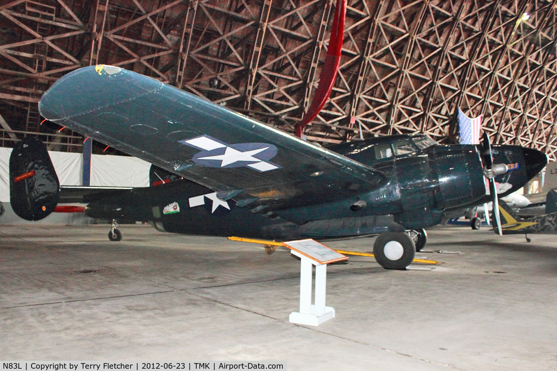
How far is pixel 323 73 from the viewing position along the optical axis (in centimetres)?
1747

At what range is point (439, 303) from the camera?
453cm

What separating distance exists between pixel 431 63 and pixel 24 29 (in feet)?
73.4

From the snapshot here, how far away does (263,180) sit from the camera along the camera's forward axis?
611 cm

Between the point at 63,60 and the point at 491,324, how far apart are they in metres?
17.2

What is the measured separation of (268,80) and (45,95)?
670 inches

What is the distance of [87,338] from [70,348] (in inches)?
9.2

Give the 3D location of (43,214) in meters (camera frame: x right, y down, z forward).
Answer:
(-5.41, 0.67, 9.55)

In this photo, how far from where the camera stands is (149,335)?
325 centimetres

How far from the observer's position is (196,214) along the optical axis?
8367mm

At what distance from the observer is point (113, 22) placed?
17.2 metres

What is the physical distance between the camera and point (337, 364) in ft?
8.85

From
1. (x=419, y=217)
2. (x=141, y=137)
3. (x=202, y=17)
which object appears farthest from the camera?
(x=202, y=17)

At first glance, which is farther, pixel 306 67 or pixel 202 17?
pixel 306 67

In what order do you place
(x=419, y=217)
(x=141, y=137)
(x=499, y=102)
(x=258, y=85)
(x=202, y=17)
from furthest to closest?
(x=499, y=102), (x=258, y=85), (x=202, y=17), (x=419, y=217), (x=141, y=137)

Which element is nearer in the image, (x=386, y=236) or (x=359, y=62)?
(x=386, y=236)

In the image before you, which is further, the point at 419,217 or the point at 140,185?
the point at 140,185

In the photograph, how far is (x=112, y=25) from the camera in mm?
17172

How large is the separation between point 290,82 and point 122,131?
60.6ft

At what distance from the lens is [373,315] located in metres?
4.00

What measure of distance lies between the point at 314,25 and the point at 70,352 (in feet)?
67.1

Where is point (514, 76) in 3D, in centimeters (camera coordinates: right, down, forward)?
(1735, -802, 3050)

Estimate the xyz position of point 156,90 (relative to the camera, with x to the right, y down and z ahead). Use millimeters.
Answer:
(-1155, -900, 3926)
